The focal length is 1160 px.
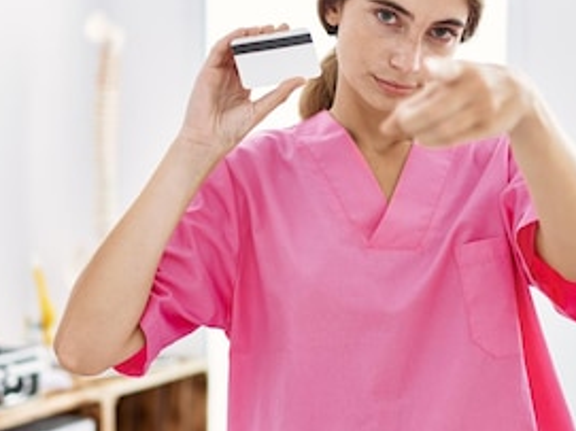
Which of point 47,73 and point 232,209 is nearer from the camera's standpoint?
point 232,209

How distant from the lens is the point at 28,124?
10.2 feet

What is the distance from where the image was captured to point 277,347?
111cm

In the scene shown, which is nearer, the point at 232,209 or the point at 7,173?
the point at 232,209

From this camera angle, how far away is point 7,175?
3014mm

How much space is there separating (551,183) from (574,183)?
0.07 ft

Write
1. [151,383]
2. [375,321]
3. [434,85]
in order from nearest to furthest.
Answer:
[434,85], [375,321], [151,383]

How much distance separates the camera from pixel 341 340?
1091mm

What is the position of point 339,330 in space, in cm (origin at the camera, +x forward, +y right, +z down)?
(109, 5, 11)

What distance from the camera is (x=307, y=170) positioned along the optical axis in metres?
1.17

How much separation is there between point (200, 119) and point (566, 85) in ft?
6.33

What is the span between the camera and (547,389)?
1.16m

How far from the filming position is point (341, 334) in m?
1.09

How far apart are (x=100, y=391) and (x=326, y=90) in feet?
5.40

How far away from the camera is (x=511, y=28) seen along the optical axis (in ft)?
9.48

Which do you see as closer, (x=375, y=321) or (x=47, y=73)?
(x=375, y=321)

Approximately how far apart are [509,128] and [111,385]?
2.13m

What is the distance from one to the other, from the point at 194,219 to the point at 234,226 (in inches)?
1.7

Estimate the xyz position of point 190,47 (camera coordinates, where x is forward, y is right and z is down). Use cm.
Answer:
(330, -28, -47)

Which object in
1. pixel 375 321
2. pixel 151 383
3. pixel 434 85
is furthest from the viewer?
pixel 151 383

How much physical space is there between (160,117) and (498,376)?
235cm

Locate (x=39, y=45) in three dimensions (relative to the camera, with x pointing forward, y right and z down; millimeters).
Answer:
(3138, -675, -461)

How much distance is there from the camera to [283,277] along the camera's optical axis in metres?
1.11
